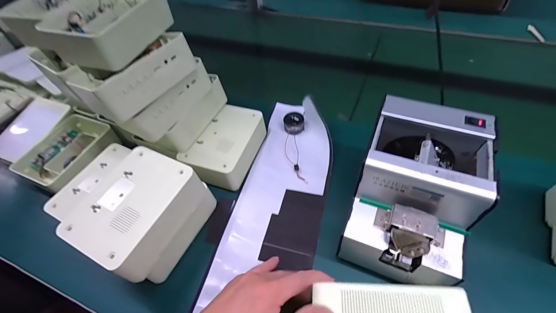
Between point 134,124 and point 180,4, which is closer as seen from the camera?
point 134,124

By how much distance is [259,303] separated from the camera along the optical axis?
0.25 meters

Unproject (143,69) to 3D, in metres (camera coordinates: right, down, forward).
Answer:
(-0.169, -0.109, 0.344)

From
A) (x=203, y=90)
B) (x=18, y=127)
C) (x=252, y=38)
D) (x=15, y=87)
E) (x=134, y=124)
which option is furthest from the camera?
(x=252, y=38)

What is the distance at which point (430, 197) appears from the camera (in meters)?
0.28

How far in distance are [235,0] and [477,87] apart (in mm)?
796

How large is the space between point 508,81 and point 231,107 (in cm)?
63.2

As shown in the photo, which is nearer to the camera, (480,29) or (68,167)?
(68,167)

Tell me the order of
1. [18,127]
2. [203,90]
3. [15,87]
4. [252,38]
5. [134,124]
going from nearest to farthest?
[134,124], [203,90], [18,127], [15,87], [252,38]

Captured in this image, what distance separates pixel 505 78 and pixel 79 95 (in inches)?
33.92

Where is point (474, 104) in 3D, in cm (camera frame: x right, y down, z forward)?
(46.7, -12.3, 64.8)

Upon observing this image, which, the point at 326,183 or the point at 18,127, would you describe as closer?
the point at 326,183

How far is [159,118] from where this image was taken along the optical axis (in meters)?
0.38

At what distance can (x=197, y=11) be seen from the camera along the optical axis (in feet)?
3.06

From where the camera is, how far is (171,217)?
12.99 inches

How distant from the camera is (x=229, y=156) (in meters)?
0.43

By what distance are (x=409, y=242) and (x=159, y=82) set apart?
360mm

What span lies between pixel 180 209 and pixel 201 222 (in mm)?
71

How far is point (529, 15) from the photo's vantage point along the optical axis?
0.72 meters

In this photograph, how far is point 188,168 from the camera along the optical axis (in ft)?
1.12

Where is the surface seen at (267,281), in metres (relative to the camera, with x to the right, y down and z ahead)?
(-0.010, 0.122, 0.266)

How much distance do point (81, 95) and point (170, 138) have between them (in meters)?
0.16

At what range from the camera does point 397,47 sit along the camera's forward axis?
667 mm
